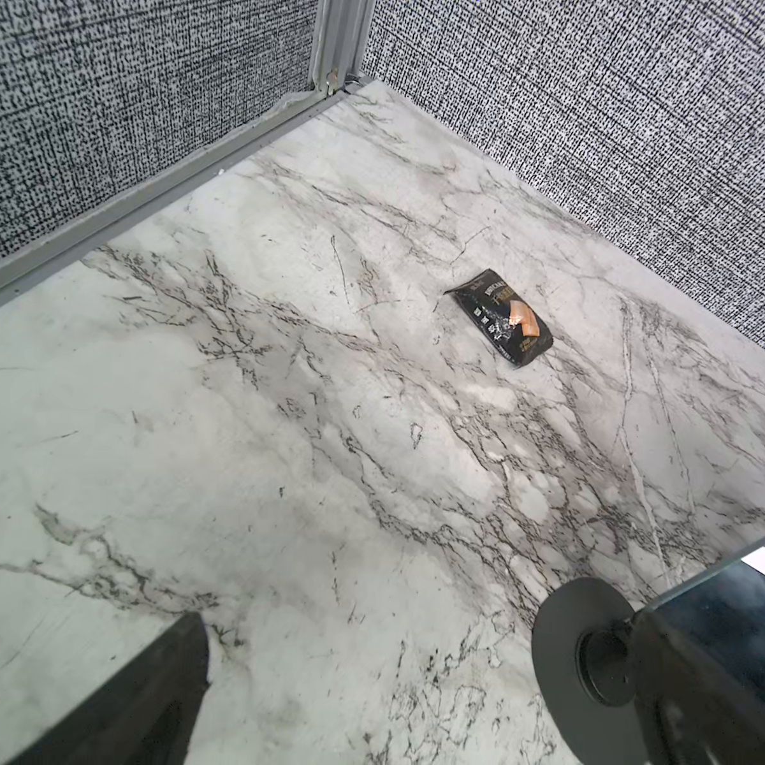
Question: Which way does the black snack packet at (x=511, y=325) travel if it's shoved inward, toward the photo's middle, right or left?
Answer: left

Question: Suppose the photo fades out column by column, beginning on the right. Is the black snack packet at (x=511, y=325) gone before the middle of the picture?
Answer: yes

